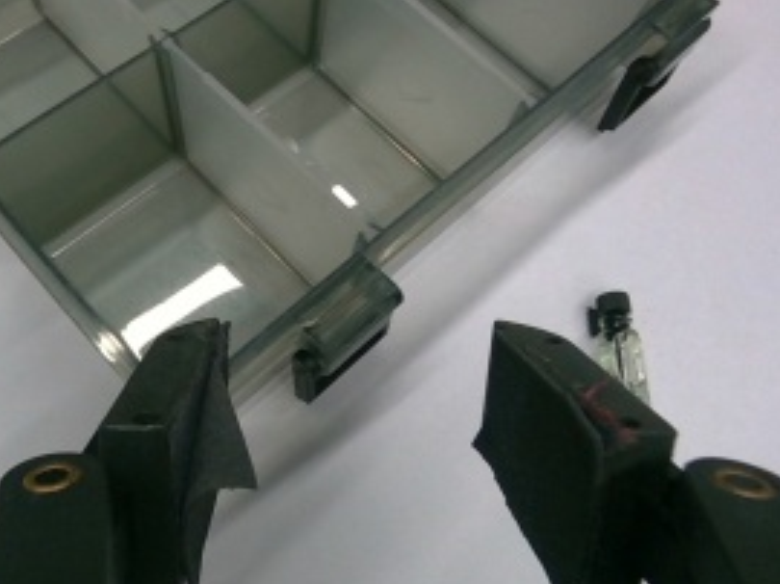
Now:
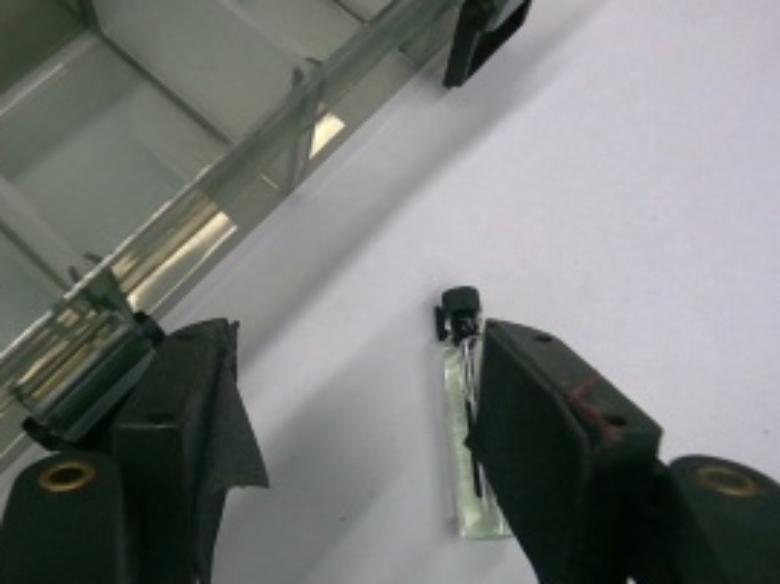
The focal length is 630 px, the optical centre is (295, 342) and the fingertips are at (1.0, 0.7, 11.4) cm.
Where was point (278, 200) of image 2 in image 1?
[462, 212]
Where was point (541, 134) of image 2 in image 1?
[678, 174]
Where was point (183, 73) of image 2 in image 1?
[389, 103]
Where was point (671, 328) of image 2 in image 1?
out of view
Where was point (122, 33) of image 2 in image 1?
[339, 69]
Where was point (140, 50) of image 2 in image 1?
[352, 83]
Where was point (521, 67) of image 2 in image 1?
[661, 118]
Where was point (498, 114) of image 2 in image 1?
[641, 155]
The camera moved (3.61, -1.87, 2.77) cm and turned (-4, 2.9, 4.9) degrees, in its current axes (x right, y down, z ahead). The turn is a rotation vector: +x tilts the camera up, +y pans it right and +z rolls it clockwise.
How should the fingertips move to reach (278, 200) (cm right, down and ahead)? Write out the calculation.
In image 1: (462, 212)
Lens distortion: small
Without the rotation = (462, 212) rotated by (4, -2.9, -4.9) degrees = (417, 155)
Shift in x = 417 - 278 = 139 px
Pixels from centre = 417 - 295 = 122 px
Depth = (focal length * move right - pixels from centre * move ahead) / shift = (630 * 3.61 - 122 * 2.77) / 139 = (2274.3 - 337.94) / 139 = 1936.36 / 139 = 13.9 cm
Right of the camera = (x - centre x) * depth / focal length = (278 - 295) * 13.9 / 630 = -0.4 cm
Down from the camera = (y - centre y) * depth / focal length = (200 - 342) * 13.9 / 630 = -3.1 cm
Offset = (right, down, depth) - fingertips = (-0.4, -3.1, 13.9) - (1.0, 0.7, 11.4) = (-1.4, -3.8, 2.5) cm
Between the fingers? no
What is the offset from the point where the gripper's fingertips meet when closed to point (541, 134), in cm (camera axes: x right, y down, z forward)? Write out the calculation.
In image 1: (678, 174)
Lens distortion: small
Without the rotation = (678, 174) rotated by (4, -2.9, -4.9) degrees = (626, 101)
Shift in x = 626 - 541 = 85 px
Pixels from centre = 626 - 295 = 331 px
Depth = (focal length * move right - pixels from centre * move ahead) / shift = (630 * 3.61 - 331 * 2.77) / 85 = (2274.3 - 916.87) / 85 = 1357.43 / 85 = 16.0 cm
Right of the camera = (x - centre x) * depth / focal length = (541 - 295) * 16.0 / 630 = 6.2 cm
Down from the camera = (y - centre y) * depth / focal length = (134 - 342) * 16.0 / 630 = -5.3 cm
Offset = (right, down, depth) - fingertips = (6.2, -5.3, 16.0) - (1.0, 0.7, 11.4) = (5.2, -6.0, 4.6) cm
Between the fingers? no
